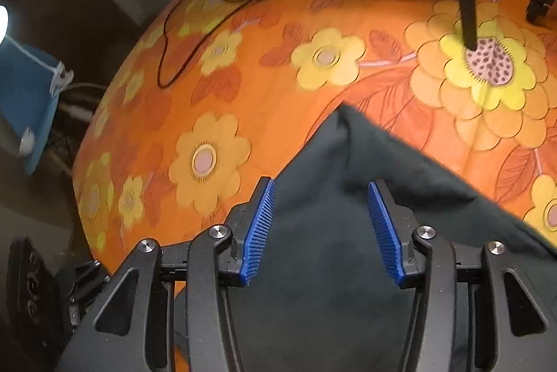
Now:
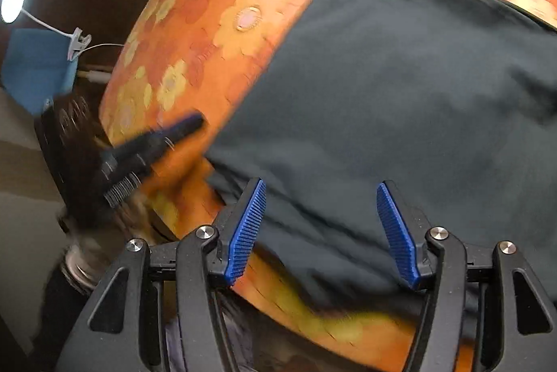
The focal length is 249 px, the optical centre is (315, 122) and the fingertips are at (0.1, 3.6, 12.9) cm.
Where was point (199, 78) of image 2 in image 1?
[155, 213]
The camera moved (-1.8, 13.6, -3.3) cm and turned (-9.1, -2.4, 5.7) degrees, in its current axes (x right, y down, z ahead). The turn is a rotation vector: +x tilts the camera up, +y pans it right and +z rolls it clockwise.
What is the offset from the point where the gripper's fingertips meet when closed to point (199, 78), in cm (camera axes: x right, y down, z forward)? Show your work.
In image 1: (155, 213)
Lens distortion: too large to triangulate
Estimated depth ~ 27.9 cm
Right of the camera ~ -14.3 cm
Down from the camera ~ -5.4 cm
From the fingertips = (right, down, depth) - fingertips = (-14.3, -5.4, 27.9) - (0.1, 3.6, 12.9) = (-14.4, -9.0, 15.0) cm
Is that point where the fingertips would close? no
